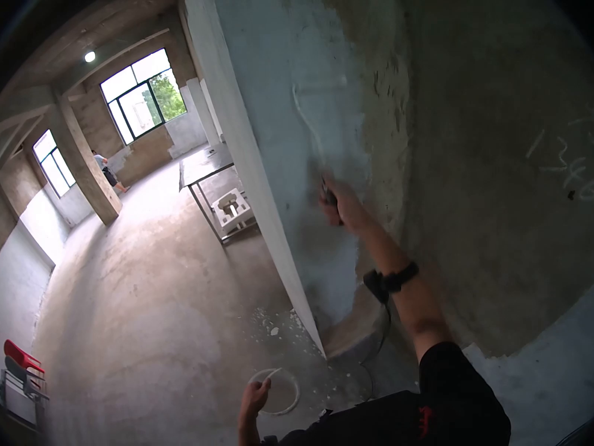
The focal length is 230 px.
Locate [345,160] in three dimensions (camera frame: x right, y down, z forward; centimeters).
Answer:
(11.3, -14.6, 51.2)

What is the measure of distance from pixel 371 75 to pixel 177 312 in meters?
2.286

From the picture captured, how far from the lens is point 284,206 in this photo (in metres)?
0.496

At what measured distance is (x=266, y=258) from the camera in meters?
2.146

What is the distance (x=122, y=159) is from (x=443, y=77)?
736.3 centimetres

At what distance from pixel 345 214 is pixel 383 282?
15.7 cm

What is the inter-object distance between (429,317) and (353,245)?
0.369m

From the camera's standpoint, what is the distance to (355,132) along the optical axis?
18.80 inches

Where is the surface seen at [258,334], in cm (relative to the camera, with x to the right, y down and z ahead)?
(-31.0, 88.7, 165.1)

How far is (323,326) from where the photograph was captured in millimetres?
962

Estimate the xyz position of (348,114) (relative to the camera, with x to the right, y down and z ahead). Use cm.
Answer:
(11.0, -23.3, 44.4)

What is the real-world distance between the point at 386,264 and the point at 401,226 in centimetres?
46.4

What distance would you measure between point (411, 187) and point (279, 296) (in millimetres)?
1537

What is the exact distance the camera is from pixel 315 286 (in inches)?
28.22

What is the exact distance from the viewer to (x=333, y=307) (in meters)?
0.875

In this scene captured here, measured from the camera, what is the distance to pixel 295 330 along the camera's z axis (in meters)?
1.622

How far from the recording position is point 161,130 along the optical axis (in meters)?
5.249

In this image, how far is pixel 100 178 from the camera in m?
3.379
